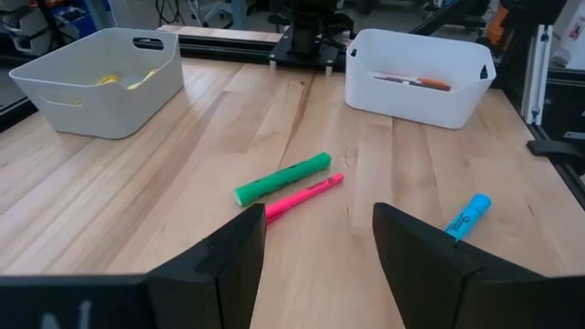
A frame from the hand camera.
- To stop the pink marker at pixel (277, 208) from being pushed sideways into the blue marker at pixel (466, 219), which side of the pink marker at pixel (277, 208) should a stopper go on, left or right, as the camera sees it?
a. left b. right
- b.
- Suppose the blue marker at pixel (466, 219) stays put and the green marker at pixel (262, 186) gets nudged away from it. Seen from the camera, does the green marker at pixel (262, 186) slide left or right?
a. right b. left
- b.
